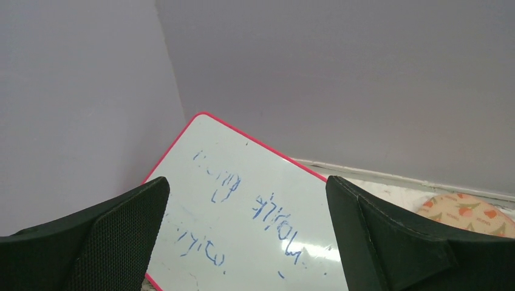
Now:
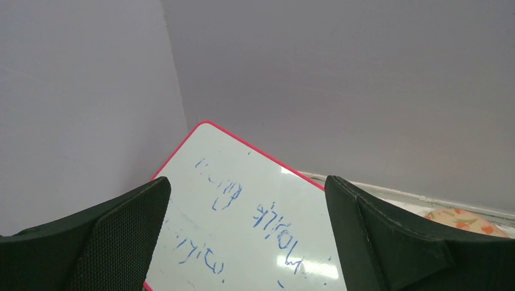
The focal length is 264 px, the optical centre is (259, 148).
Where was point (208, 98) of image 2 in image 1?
[204, 88]
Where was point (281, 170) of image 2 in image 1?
[279, 160]
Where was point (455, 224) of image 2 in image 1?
[458, 209]
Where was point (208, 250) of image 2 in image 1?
[209, 242]
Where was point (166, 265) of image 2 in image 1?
[168, 258]
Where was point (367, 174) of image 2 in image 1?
[368, 161]
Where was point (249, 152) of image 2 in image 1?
[247, 143]
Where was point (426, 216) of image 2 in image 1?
[429, 205]
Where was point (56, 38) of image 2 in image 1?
[41, 33]
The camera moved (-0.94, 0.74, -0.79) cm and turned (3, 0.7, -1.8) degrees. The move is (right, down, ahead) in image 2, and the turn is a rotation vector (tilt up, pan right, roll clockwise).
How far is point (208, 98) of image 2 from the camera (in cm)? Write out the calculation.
Same point in image 1: (204, 88)
Lens distortion: small
With the camera's turn undone = (204, 88) rotated by (-3, -0.7, 1.8) degrees = (203, 101)
Shift in x = 203 − 208 = -5 px, too small to triangulate
Depth by eye ≈ 64.0 cm
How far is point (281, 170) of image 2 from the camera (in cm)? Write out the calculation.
Same point in image 1: (279, 160)
Lens distortion: small
With the camera's turn undone = (279, 160) rotated by (-3, -0.7, 1.8) degrees = (275, 174)
Shift in x = 275 − 281 = -6 px, too small to triangulate
Depth by eye ≈ 45.6 cm
